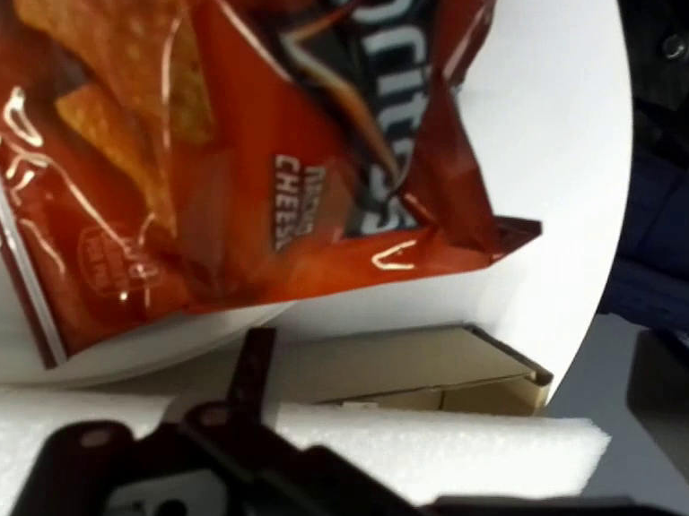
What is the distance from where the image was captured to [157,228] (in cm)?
15.1

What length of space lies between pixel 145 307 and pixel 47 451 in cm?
6.6

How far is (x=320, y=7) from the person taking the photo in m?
0.13

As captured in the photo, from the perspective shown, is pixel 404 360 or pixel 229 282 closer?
pixel 229 282

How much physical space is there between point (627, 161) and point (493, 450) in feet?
0.50

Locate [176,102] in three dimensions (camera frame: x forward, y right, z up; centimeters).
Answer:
(12.9, -3.3, 3.0)

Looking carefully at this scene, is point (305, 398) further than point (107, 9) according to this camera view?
Yes

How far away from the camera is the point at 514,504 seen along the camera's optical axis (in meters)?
0.10

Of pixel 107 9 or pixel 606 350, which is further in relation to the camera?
pixel 606 350

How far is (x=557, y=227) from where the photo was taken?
276 mm

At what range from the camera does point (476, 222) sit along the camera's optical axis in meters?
0.18

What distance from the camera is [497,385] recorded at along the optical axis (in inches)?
9.26

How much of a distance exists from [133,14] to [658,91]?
1.13 meters

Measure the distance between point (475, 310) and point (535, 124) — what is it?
2.98 inches

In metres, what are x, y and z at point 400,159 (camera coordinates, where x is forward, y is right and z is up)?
(0.151, 0.013, 0.022)

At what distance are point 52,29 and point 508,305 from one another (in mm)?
204

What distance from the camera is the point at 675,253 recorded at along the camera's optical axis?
1191 mm

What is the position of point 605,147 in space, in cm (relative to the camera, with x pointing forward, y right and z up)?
(27.2, 10.6, 4.5)

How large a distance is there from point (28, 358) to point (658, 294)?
1168 mm

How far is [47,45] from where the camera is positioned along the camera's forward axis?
0.438ft

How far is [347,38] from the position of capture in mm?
137

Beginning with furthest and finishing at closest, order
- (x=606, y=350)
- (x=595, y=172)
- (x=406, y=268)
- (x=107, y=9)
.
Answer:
(x=606, y=350)
(x=595, y=172)
(x=406, y=268)
(x=107, y=9)

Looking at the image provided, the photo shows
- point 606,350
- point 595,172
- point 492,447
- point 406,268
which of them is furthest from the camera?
point 606,350
